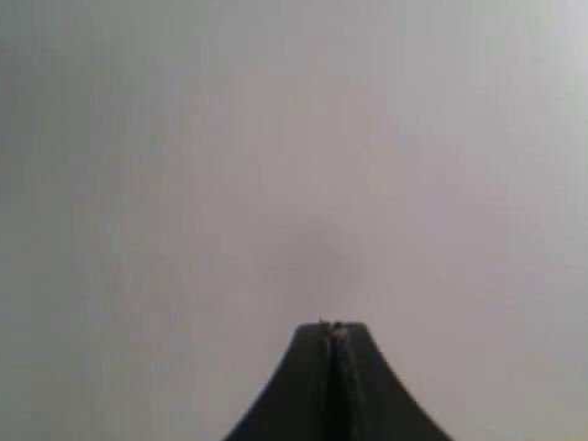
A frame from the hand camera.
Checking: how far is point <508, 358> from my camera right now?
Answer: Approximately 101 cm.
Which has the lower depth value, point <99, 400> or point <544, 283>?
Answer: Point <99, 400> is in front.
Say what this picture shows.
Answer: The picture shows a dark gripper with its fingertips together in front of a blank, pale wall-like surface.
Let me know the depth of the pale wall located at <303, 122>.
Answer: 79 cm from the camera.
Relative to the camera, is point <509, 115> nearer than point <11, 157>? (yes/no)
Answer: no
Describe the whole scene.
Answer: A plain, pale surface that looks like a wall fills almost the entire view, with dimmer shading toward the left. The dark, tapered fingers of the gripper point up from the bottom edge, with their tips close together. No other distinct objects are in view.
